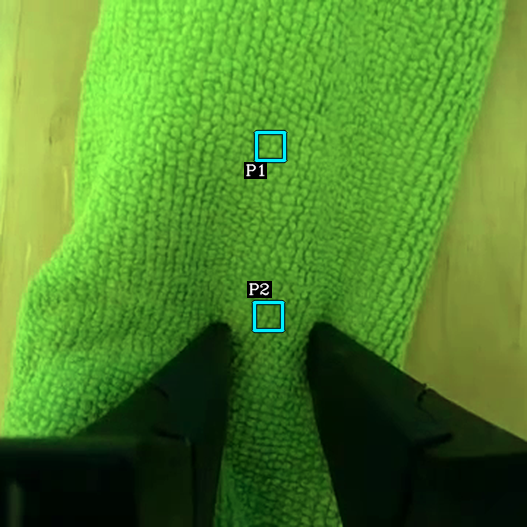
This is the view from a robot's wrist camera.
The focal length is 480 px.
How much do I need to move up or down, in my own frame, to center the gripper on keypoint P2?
Just 0.011 m up.
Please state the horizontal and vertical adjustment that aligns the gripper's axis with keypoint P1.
You'd go 0.002 m left and 0.045 m up.
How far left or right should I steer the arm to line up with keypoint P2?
I'd say 0.002 m left.
